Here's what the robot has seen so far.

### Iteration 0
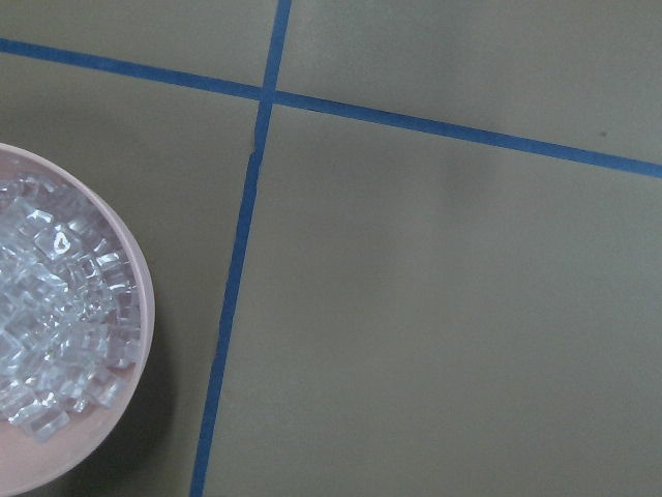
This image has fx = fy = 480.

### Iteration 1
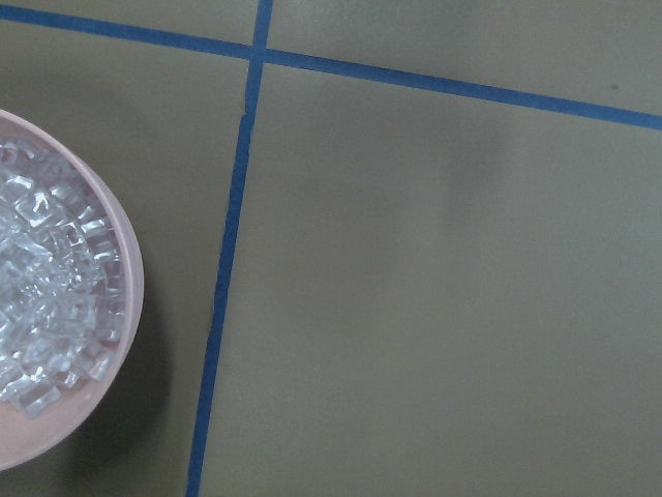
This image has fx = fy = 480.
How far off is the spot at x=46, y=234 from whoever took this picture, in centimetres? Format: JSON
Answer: {"result_cm": 28.7}
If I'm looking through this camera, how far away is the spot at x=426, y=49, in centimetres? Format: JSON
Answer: {"result_cm": 34.5}
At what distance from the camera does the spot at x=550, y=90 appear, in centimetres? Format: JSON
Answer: {"result_cm": 35.0}
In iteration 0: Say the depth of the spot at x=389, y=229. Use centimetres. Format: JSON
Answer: {"result_cm": 36.8}
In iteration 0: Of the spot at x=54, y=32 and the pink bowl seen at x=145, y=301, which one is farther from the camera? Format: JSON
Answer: {"result": "spot at x=54, y=32"}
